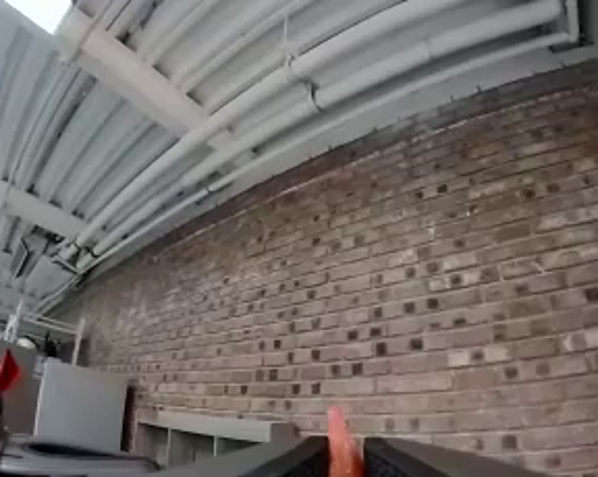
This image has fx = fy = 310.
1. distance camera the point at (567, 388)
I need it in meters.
0.55 m.
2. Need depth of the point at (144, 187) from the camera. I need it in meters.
1.76 m.
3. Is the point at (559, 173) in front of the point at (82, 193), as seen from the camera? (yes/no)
Yes.
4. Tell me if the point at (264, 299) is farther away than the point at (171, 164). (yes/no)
No.
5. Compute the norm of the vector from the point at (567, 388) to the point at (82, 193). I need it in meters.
3.13 m.
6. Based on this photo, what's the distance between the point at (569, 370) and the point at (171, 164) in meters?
1.82 m.
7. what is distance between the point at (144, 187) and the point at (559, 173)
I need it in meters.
1.95 m.
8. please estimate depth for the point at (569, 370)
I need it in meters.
0.56 m.
